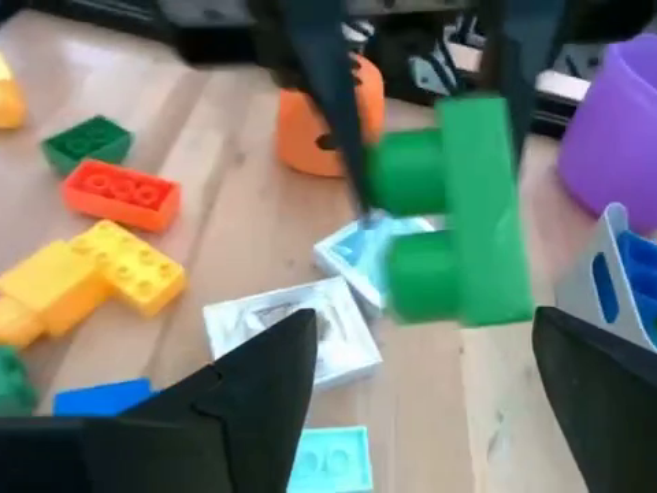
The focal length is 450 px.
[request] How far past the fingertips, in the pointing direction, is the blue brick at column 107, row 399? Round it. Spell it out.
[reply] seven centimetres
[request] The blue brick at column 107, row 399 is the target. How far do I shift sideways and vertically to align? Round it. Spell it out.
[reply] left: fourteen centimetres and down: eight centimetres
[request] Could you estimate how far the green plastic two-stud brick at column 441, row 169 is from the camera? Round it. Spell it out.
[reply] twelve centimetres
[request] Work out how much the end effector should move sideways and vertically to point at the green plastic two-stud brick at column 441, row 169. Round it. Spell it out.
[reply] right: one centimetre and up: three centimetres
